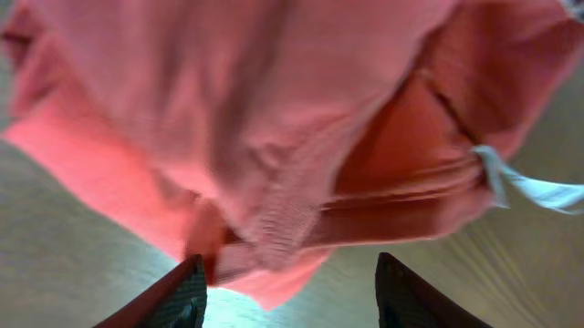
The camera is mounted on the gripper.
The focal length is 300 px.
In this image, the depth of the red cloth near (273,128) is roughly 9.7 centimeters.
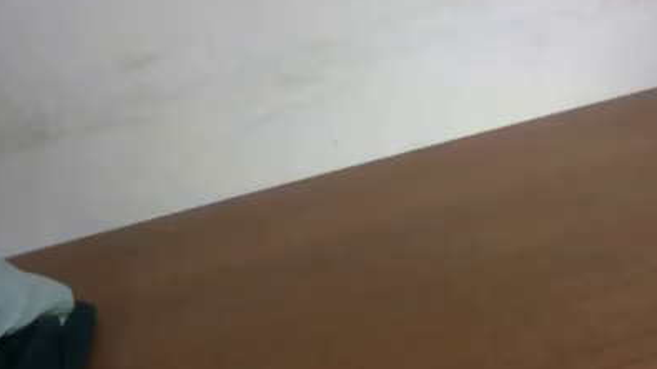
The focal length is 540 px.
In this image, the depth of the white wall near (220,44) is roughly 57.2 centimeters.
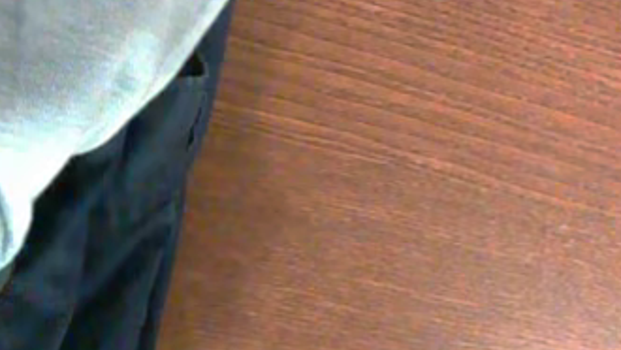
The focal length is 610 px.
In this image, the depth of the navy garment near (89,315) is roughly 17.9 centimeters.
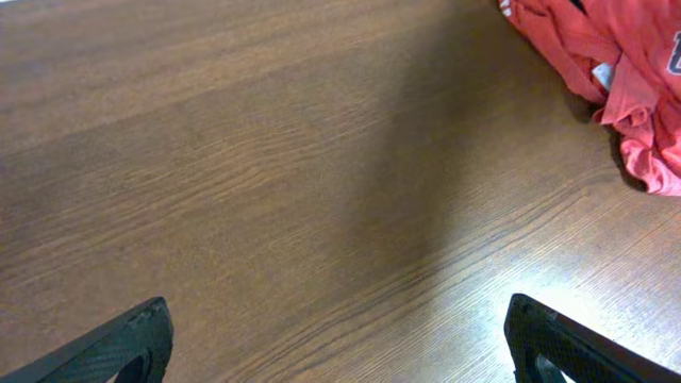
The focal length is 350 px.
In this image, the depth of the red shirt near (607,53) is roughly 41.3 centimeters.
